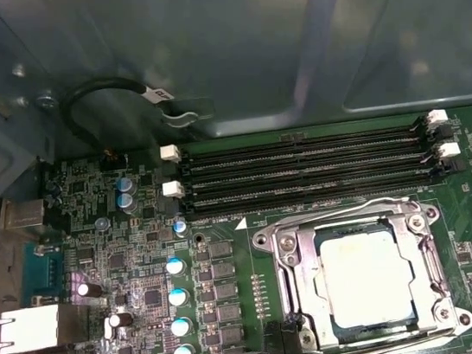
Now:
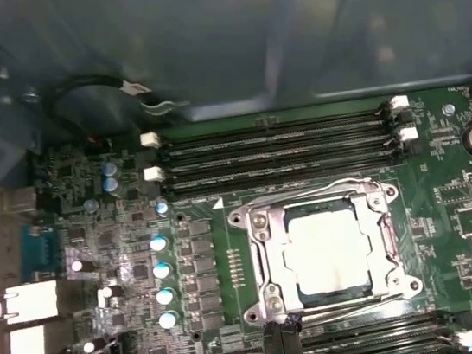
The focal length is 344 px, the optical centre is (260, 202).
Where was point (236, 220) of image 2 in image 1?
[261, 242]
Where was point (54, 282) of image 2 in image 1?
[55, 306]
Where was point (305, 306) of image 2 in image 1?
[341, 342]
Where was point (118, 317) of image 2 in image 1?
[125, 350]
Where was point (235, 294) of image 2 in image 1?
[260, 326]
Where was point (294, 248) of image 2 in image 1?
[326, 274]
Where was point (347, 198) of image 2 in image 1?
[384, 219]
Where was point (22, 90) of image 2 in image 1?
[38, 91]
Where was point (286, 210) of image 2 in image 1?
[317, 232]
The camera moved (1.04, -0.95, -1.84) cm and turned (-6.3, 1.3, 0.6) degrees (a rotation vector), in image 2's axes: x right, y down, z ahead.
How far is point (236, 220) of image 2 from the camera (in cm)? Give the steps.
Same point in image 1: (261, 242)
Lens distortion: small
With the camera's turn undone = (261, 242) rotated by (6.3, -1.3, -0.6) degrees = (253, 204)
Disparity in x = 253 − 236 = 17 px
Pixels from centre = 253 − 260 = -7 px
Depth = (focal length × move right − pixels from centre × move ahead) ÷ disparity = (344 × 1.04 − (-7) × (-1.84)) ÷ 17 = (357.76 − 12.88) ÷ 17 = 344.88 ÷ 17 = 20.3 cm
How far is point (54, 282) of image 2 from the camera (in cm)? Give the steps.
Same point in image 1: (55, 306)
Lens distortion: small
With the camera's turn undone = (55, 306) rotated by (6.3, -1.3, -0.6) degrees = (51, 269)
Disparity in y = 269 − 282 = -13 px
Pixels from centre = 269 − 202 = 67 px
Depth = (focal length × move down − pixels from centre × move ahead) ÷ disparity = (344 × (-0.95) − 67 × (-1.84)) ÷ (-13) = (-326.8 − (-123.28)) ÷ (-13) = -203.52 ÷ (-13) = 15.7 cm
